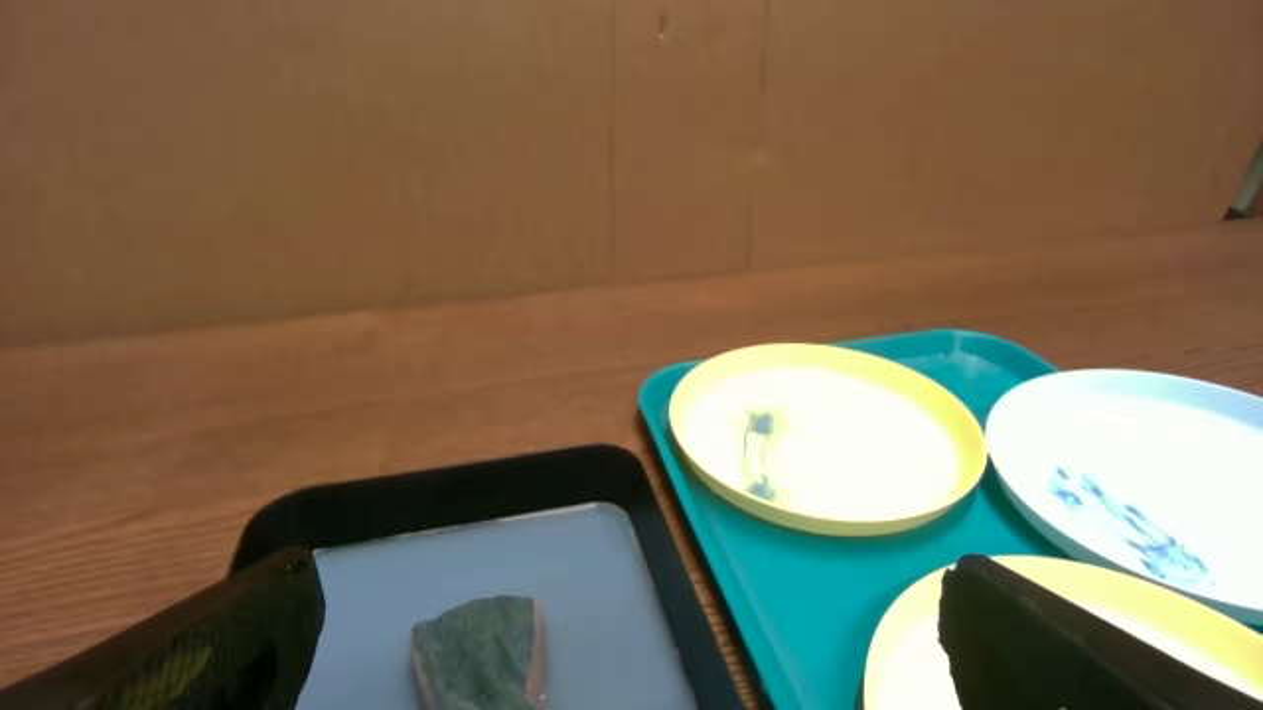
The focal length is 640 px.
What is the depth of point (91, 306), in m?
0.540
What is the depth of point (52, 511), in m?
0.356
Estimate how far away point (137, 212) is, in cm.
51.8
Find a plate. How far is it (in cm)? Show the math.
Location: (825, 436)
Endpoints: (672, 401), (978, 478)
Size in the image = √((978 − 672)² + (478 − 401)²) = 316 px
True size ≈ 18.2 cm
Depth = focal length × true size / size in the image = 640 × 18.2 / 316 = 36.9 cm
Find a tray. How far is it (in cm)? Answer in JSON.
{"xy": [810, 584], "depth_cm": 30.7}
